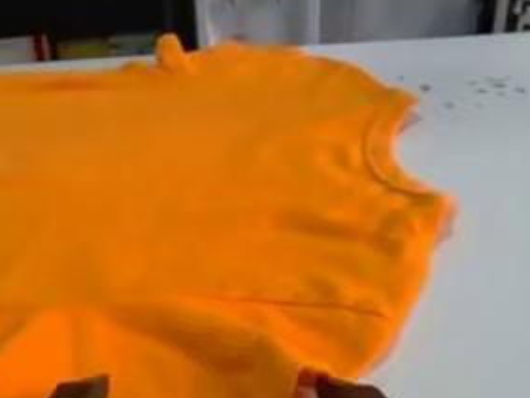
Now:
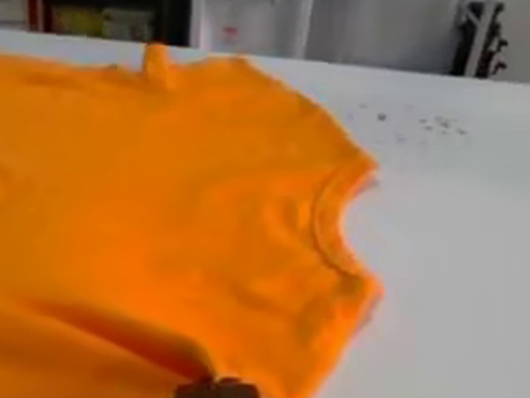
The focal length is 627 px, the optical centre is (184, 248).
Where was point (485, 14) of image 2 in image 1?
out of view
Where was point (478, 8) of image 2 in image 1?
out of view
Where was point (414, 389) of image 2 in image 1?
out of view
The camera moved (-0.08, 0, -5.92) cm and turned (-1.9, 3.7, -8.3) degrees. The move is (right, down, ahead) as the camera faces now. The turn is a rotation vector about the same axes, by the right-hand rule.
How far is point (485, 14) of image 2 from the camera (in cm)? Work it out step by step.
Match in image 1: out of view, so can't triangulate
Depth ~ 149.6 cm
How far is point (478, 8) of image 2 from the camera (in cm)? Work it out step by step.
Match in image 1: out of view, so can't triangulate
Depth ~ 170.4 cm
